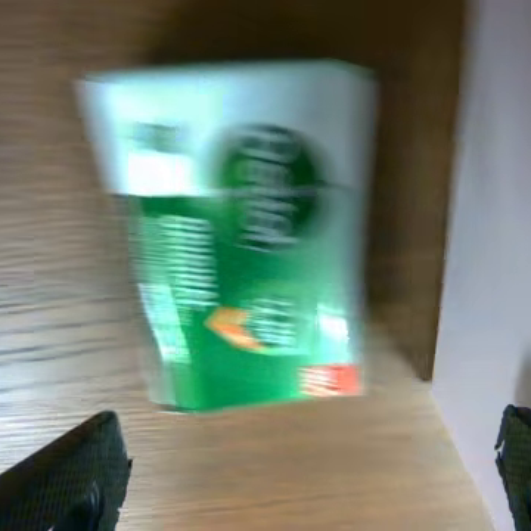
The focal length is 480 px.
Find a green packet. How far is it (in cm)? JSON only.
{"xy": [233, 142], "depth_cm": 10.1}
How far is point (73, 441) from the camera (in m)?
0.078
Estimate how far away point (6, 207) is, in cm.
13.0
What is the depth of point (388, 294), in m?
0.151
